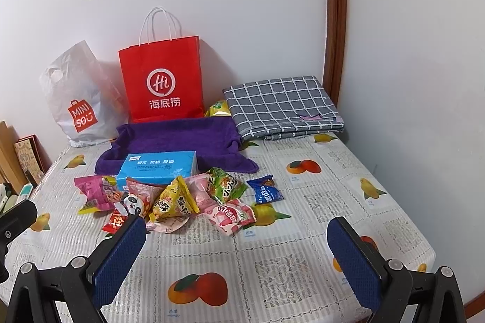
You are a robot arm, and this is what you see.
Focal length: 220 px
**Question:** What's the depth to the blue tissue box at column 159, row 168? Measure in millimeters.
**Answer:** 387 mm

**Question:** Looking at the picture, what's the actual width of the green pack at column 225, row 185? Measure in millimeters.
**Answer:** 70 mm

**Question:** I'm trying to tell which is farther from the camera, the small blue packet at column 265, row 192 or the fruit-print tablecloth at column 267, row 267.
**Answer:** The small blue packet

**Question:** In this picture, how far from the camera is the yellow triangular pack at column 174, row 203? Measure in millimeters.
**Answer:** 329 mm

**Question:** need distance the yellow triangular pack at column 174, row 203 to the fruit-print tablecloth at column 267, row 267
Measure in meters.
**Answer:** 0.17 m

